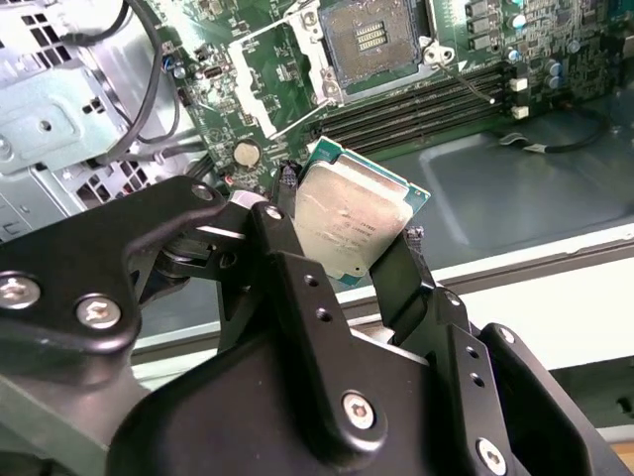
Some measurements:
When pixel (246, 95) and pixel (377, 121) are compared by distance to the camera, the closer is pixel (246, 95).
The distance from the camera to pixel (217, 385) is 0.06 meters.
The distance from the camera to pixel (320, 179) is 0.14 meters.
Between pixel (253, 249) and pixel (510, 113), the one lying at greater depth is pixel (510, 113).
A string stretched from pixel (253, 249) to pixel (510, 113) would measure 0.25 meters.
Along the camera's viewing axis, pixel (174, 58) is 0.27 meters out.
